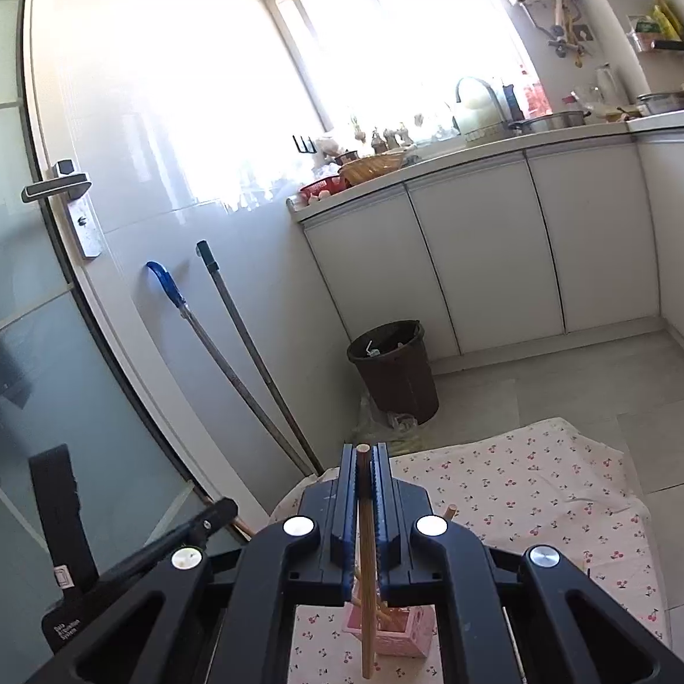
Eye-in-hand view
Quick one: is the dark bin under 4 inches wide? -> Nope
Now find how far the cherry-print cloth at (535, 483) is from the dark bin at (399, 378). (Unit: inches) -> 25.4 inches
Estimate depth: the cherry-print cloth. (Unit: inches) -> 19.4 inches
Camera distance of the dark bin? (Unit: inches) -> 43.4 inches
